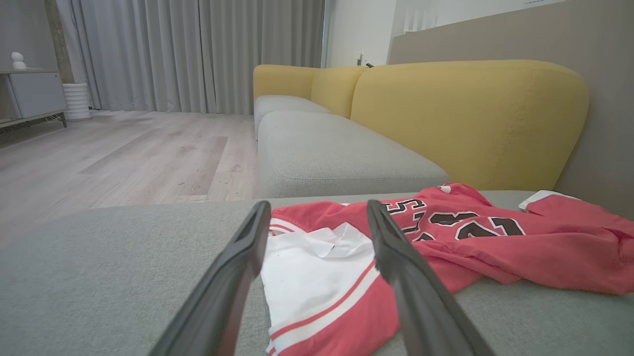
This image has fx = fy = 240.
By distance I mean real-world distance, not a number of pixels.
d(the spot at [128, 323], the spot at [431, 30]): 168.8 cm
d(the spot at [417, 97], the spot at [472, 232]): 85.2 cm
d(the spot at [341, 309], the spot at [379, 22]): 217.3 cm
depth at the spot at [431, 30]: 131.2 cm
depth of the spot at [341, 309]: 19.6 cm
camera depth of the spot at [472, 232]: 27.0 cm
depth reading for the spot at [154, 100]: 305.2 cm
